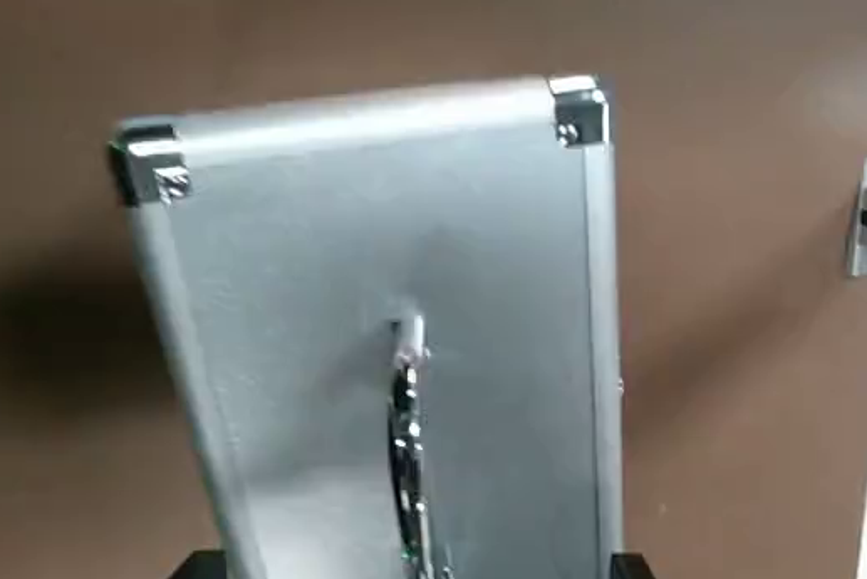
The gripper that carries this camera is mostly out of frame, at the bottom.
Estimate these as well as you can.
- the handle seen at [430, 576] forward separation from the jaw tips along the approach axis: 6.3 cm
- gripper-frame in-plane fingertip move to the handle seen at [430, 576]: left by 0.2 cm, down by 3.5 cm
